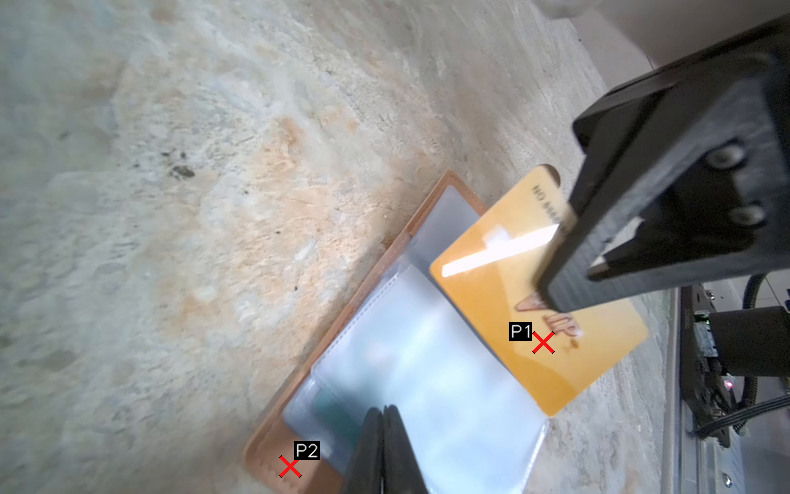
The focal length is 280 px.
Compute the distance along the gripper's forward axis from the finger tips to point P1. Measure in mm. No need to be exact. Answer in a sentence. The fingertips would draw even with point P1 after a forward move of 23 mm.
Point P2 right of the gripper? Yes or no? no
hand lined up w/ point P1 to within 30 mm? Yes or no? no
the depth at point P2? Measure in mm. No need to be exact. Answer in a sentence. Measured from the camera, point P2 is 87 mm away.
